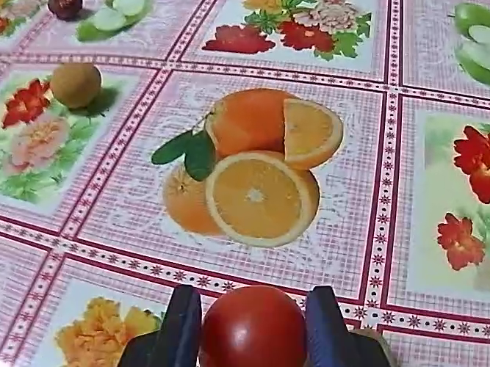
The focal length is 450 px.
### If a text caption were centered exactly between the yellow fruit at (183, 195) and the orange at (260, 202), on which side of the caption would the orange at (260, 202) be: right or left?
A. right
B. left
A.

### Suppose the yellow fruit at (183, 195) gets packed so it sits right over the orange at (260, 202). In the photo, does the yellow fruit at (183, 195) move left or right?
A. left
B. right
B.

